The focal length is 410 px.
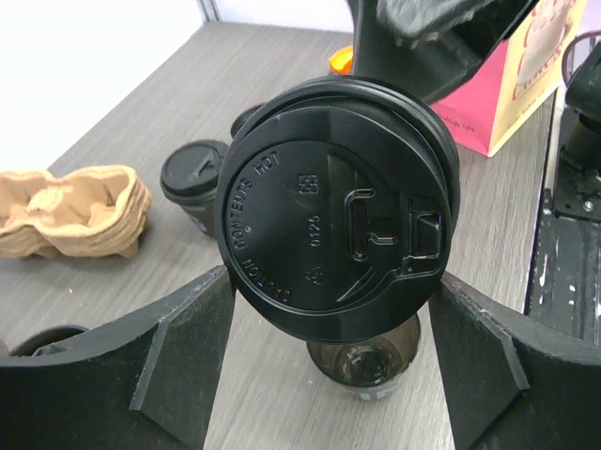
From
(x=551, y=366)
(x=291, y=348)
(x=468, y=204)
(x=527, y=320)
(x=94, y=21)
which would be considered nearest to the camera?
(x=551, y=366)

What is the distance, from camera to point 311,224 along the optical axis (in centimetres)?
12.7

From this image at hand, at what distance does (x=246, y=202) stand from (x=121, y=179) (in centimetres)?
42.4

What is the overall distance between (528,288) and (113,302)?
18.02 inches

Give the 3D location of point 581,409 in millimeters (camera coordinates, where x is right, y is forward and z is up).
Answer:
(40, 54, -26)

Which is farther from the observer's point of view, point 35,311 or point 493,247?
point 35,311

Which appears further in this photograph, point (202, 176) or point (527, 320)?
point (202, 176)

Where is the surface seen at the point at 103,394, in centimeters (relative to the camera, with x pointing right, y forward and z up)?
(-3.2, 6.9, -2.8)

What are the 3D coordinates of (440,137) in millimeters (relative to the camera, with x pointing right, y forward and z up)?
(42, 117, 26)

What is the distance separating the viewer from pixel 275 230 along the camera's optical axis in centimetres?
13.1

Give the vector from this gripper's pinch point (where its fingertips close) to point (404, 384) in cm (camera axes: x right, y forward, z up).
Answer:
(8.5, 21.5, -12.8)

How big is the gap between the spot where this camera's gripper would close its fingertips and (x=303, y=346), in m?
0.278

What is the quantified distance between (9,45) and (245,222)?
669 mm

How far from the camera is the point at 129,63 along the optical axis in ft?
2.588

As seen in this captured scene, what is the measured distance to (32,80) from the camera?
0.648 meters

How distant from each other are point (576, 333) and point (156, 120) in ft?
2.183

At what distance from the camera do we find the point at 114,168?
19.99 inches

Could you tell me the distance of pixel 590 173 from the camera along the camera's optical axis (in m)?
0.455

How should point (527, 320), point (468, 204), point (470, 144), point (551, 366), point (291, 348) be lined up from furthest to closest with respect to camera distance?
point (470, 144)
point (468, 204)
point (291, 348)
point (527, 320)
point (551, 366)

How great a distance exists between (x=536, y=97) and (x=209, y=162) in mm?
448

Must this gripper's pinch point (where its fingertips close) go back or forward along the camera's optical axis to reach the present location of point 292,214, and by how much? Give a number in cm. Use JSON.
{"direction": "back", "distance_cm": 2.1}

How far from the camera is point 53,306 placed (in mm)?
495

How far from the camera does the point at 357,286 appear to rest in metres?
0.129

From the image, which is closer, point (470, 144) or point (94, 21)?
point (470, 144)

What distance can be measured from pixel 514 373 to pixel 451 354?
4.3 cm

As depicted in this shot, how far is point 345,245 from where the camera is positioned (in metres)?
0.126

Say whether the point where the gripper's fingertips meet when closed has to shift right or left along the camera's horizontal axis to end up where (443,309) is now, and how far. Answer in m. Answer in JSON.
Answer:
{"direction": "right", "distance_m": 0.034}
